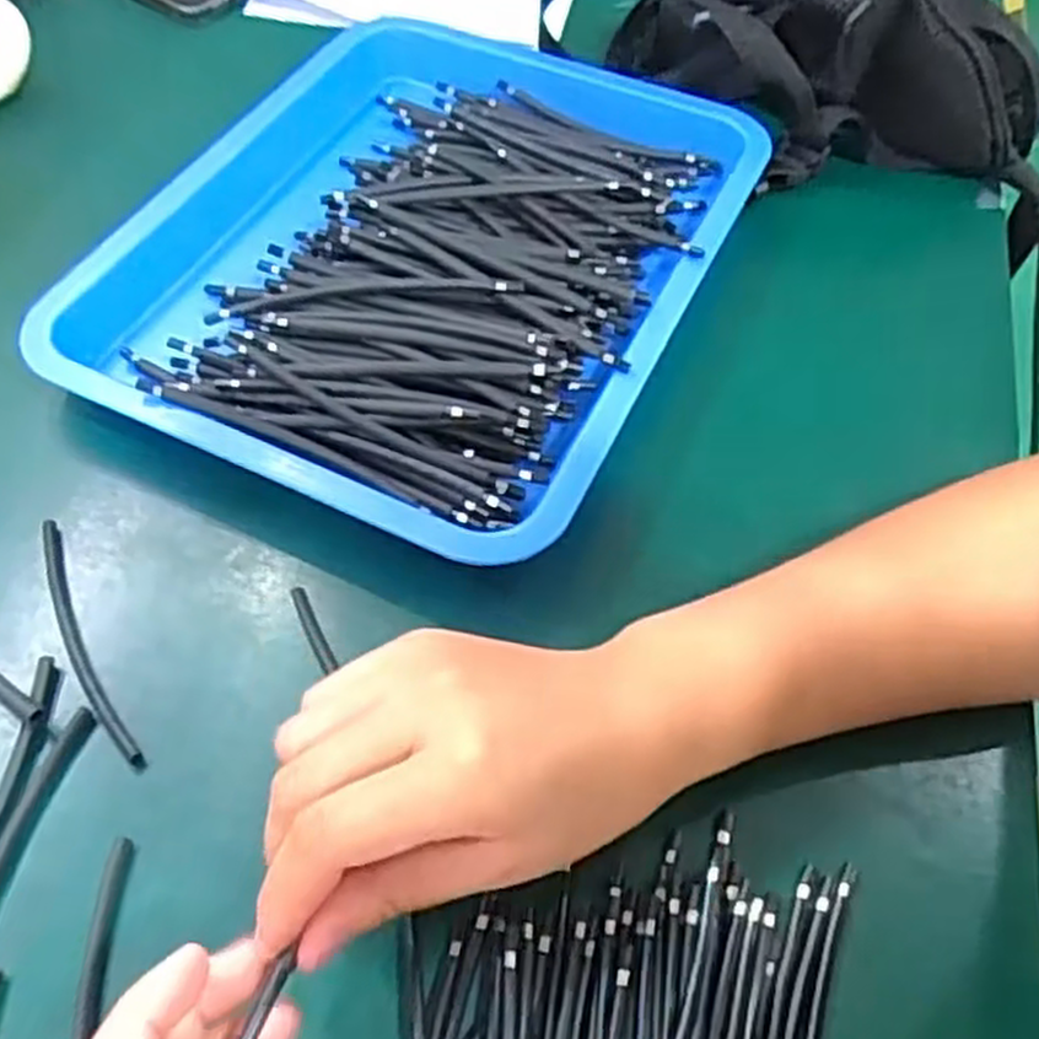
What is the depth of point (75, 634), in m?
0.37
